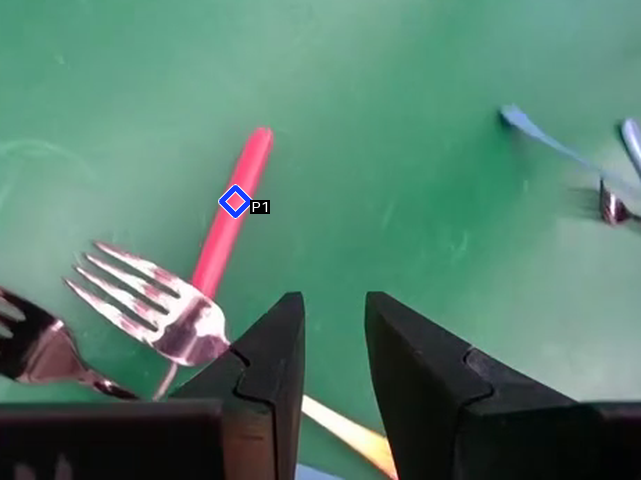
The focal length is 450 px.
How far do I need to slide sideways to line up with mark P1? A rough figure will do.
Left by 0.04 m

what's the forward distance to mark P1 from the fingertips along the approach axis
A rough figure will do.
0.09 m

